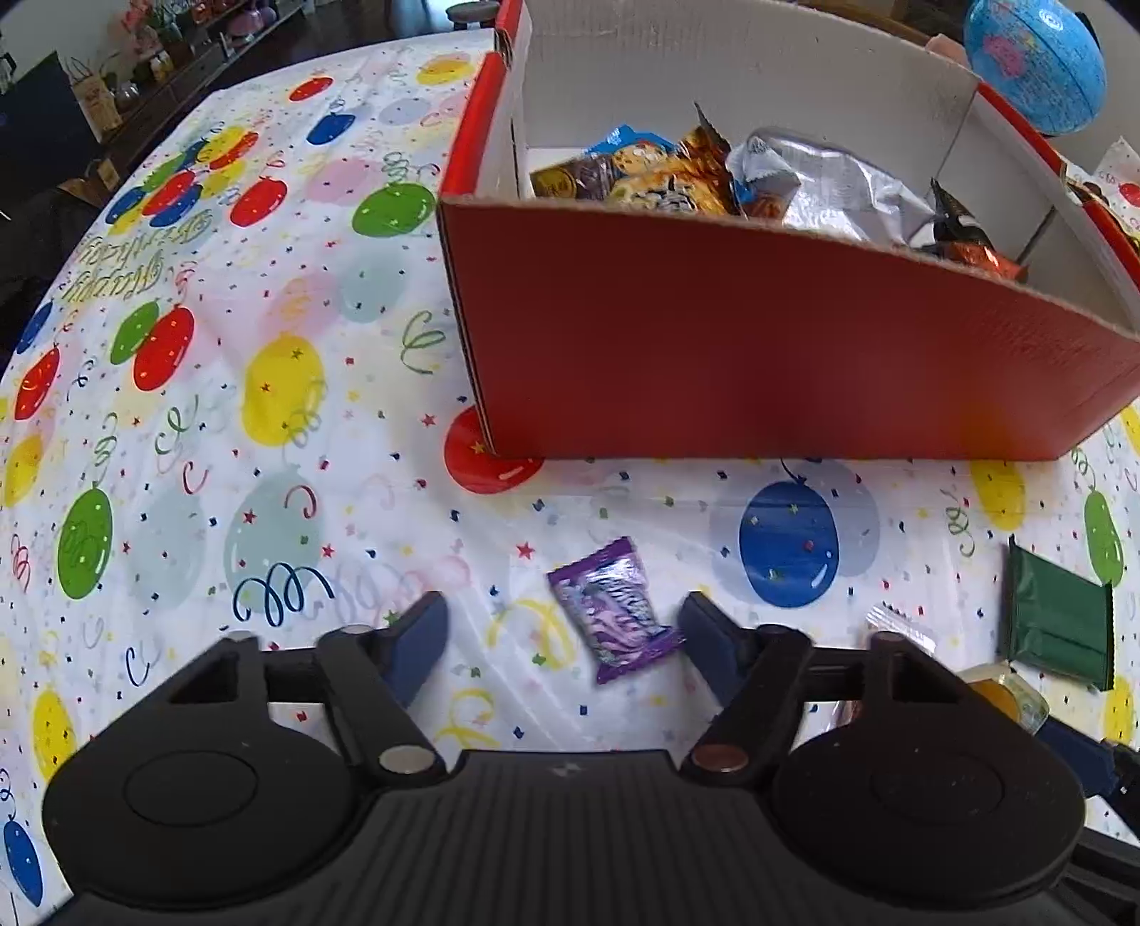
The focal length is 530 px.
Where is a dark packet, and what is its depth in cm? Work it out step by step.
Location: (599, 590)
Edge pixels: (588, 556), (643, 666)
Span in the image = √((643 - 588)² + (666 - 556)²) = 123 px
Actual span ≈ 3.9 cm
Distance = focal length · actual span / span in the image = 530 · 3.9 / 123 = 16.8 cm
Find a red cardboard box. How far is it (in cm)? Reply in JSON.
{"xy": [615, 333], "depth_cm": 11.8}
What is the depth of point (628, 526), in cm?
17.6
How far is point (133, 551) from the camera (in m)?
0.17
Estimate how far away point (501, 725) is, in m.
0.15
